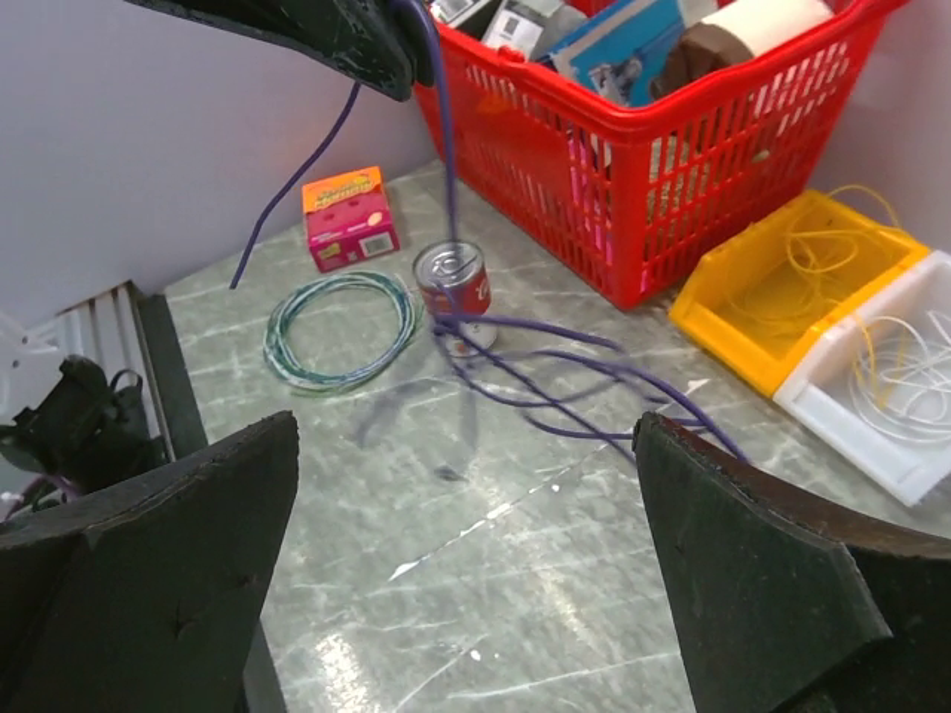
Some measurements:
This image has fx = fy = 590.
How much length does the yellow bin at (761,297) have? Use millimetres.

Approx. 186 mm.

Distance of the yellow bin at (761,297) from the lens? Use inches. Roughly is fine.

Approx. 23 in.

